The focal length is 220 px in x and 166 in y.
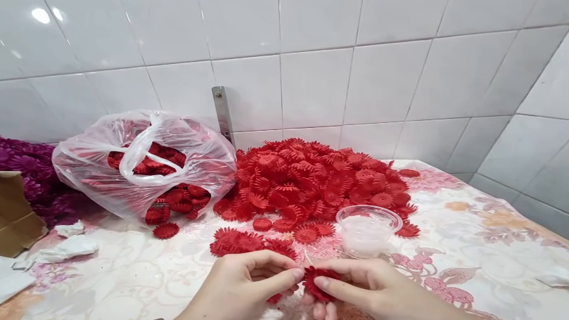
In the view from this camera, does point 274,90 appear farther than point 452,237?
Yes

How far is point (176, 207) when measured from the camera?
35.8 cm

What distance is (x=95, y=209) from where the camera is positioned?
392 mm

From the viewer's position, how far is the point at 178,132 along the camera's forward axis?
391 millimetres

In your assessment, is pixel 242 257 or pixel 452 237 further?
pixel 452 237

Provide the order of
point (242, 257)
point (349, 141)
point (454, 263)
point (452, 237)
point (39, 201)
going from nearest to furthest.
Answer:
point (242, 257) → point (454, 263) → point (452, 237) → point (39, 201) → point (349, 141)

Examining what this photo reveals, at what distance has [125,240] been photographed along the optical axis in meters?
0.306

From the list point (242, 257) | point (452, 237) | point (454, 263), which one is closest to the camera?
point (242, 257)

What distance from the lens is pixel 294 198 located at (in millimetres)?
380

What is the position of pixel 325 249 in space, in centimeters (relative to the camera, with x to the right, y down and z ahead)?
(5.7, 16.2, 28.7)

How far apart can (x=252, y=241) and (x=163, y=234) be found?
0.161 metres

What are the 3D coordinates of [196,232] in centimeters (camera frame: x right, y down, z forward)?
(-14.2, 15.2, 32.4)

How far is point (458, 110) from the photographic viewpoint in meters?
0.617

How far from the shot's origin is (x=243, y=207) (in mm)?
367

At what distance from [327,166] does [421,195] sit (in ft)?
0.625

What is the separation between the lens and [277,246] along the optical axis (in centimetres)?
27.7

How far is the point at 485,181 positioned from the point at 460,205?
1.210ft

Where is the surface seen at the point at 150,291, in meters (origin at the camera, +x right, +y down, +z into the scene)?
(-0.156, 0.202, 0.210)

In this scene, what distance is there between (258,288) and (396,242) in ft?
0.753

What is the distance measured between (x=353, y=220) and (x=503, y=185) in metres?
0.580

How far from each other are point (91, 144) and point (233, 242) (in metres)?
0.321

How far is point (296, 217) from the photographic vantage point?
0.328 metres

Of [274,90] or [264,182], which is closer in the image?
[264,182]
